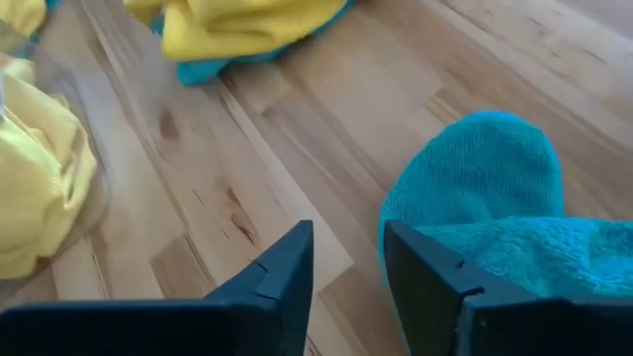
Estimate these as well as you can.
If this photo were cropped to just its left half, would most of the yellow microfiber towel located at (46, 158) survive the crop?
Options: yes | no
yes
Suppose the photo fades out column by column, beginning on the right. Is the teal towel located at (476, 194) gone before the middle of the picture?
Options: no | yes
yes
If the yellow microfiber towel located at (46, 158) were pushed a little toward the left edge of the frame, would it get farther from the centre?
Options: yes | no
yes
